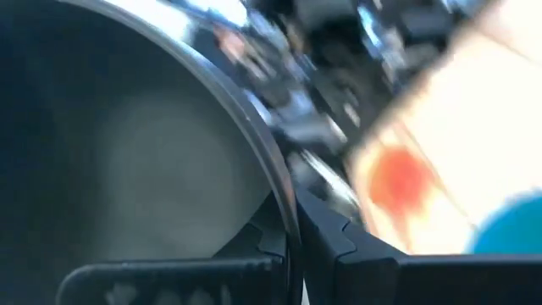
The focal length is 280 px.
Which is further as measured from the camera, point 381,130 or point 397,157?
point 381,130

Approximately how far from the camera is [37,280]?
124 mm

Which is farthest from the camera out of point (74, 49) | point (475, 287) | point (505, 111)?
point (505, 111)

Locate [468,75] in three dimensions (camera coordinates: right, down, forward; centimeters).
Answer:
(33.2, -12.6, 45.7)

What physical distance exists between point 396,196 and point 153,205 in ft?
1.629

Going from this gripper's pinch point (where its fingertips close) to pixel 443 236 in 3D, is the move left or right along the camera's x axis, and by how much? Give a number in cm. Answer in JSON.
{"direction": "right", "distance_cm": 25.2}

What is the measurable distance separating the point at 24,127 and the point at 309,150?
1.957ft

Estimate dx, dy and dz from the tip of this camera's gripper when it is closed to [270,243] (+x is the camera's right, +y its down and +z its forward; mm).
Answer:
(-10, 3, -46)

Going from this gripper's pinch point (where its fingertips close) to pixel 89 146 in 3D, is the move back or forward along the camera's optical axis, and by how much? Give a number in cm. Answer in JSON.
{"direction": "forward", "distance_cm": 2.0}

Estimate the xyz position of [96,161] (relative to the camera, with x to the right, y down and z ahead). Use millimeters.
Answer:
(-82, 5, 132)

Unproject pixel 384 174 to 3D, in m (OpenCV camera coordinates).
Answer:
(0.240, 0.049, 0.572)

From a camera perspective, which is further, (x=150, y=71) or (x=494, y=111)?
(x=494, y=111)

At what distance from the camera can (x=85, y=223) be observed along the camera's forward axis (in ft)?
0.430

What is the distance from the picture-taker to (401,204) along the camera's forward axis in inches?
20.00

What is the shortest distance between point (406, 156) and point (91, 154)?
1.750 ft

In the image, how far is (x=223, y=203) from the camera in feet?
0.413

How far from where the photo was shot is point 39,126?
4.74 inches

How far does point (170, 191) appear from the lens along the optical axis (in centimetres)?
13.4

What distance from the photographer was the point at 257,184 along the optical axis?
11.3cm

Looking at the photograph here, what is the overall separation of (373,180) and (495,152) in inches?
9.79

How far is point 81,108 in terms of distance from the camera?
0.120 meters

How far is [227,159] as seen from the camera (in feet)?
0.399

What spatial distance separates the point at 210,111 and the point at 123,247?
81 millimetres

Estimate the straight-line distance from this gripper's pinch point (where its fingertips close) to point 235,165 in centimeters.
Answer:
3.0

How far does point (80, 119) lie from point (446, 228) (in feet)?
1.557

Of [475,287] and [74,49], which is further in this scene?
[74,49]

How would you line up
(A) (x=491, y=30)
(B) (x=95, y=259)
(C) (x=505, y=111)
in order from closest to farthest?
(B) (x=95, y=259)
(C) (x=505, y=111)
(A) (x=491, y=30)
